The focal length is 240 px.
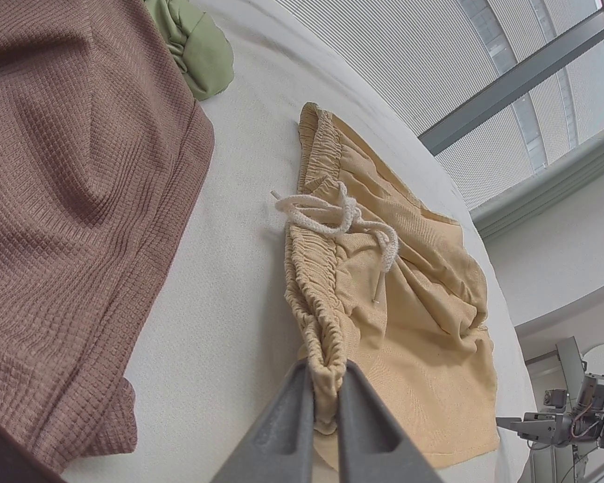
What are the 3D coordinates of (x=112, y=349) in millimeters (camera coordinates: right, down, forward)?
(-67, 38, 69)

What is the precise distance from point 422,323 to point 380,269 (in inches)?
3.64

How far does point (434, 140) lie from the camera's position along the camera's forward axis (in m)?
1.233

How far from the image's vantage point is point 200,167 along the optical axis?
15.0 cm

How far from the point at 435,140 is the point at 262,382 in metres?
1.529

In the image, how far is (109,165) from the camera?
9.4 cm

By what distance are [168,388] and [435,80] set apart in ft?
4.971

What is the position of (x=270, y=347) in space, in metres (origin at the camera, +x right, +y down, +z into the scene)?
(-0.019, 0.061, 0.134)

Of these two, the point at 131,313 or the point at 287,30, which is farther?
the point at 287,30

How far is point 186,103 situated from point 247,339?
0.547ft

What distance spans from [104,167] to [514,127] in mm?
1815

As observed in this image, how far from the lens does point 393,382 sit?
0.165 m

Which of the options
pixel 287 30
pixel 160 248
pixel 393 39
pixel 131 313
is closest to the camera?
pixel 131 313

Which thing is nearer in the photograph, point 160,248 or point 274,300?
point 160,248

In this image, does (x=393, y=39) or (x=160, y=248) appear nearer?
(x=160, y=248)

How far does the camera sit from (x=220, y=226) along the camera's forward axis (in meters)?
0.150

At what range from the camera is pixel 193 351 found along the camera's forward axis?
0.107 metres

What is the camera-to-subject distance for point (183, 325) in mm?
110

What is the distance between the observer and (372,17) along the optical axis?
2.644 ft

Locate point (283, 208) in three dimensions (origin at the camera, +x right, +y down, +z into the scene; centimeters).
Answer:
(-1.3, -2.2, 16.5)

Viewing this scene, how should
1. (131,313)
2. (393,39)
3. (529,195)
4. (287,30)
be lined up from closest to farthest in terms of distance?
(131,313) < (287,30) < (393,39) < (529,195)

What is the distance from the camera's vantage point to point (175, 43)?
154 millimetres

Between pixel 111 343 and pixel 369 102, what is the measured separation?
0.813m
